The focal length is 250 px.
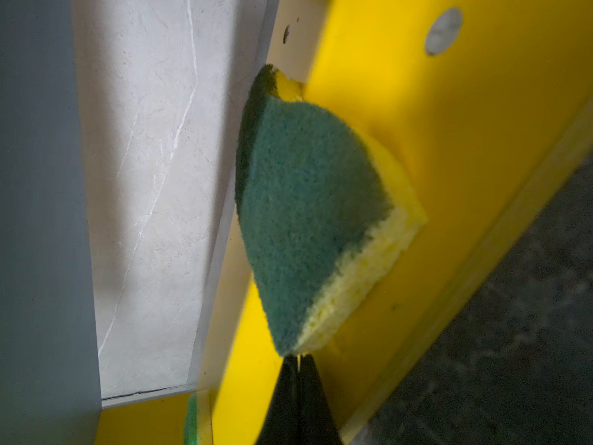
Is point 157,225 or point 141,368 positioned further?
point 141,368

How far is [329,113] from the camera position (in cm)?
7.1

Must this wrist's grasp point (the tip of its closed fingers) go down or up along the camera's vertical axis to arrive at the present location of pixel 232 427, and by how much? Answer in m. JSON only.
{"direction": "down", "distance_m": 0.094}

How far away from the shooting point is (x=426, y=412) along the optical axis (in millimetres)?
69

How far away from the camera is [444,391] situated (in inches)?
2.56

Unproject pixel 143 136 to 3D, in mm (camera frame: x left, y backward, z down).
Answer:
(196, -324, -103)

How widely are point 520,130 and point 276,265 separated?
6.9 centimetres

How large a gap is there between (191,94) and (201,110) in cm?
2.1

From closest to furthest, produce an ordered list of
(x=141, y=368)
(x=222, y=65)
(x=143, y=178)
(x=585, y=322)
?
(x=585, y=322) < (x=222, y=65) < (x=143, y=178) < (x=141, y=368)

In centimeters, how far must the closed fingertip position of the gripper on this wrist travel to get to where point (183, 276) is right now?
44.0

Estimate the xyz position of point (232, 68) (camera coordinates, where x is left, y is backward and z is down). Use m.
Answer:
(0.078, -0.307, -0.177)

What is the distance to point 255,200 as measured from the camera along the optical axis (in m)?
0.102

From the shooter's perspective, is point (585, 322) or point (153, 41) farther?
point (153, 41)

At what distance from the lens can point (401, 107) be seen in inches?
2.74

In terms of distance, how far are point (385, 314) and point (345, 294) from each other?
1.3 centimetres

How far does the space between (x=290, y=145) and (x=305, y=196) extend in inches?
0.77

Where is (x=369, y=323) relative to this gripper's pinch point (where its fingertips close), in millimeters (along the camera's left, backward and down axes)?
(-22, 19, -22)

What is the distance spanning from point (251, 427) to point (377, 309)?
0.136 m

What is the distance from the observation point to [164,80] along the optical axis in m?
0.296

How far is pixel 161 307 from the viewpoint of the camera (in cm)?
50.5

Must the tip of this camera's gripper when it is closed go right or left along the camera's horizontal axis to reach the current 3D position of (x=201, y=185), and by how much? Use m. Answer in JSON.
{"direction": "left", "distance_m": 0.145}

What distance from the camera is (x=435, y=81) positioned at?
0.061 metres

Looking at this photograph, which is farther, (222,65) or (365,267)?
(222,65)

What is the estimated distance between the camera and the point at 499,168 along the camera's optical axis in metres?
0.048

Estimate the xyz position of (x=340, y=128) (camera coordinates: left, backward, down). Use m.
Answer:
(-0.012, -0.066, -0.024)

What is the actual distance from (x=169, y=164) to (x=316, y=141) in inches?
13.35

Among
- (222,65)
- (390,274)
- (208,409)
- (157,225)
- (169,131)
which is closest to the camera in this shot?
(390,274)
